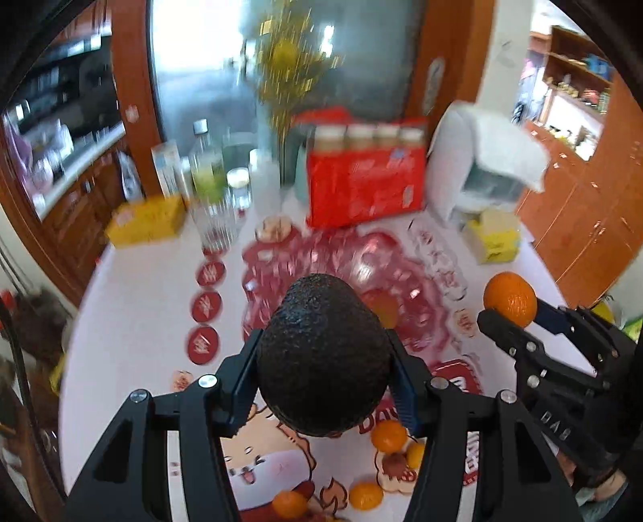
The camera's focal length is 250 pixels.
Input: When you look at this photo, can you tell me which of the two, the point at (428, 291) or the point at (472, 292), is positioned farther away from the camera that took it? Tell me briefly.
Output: Farther: the point at (472, 292)
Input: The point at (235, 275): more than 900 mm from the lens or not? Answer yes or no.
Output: No
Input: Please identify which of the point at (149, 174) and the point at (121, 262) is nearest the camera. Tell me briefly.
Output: That's the point at (121, 262).
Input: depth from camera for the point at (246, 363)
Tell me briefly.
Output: 86 mm, roughly.
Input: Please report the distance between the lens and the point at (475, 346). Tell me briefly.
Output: The point at (475, 346) sits about 354 mm away.
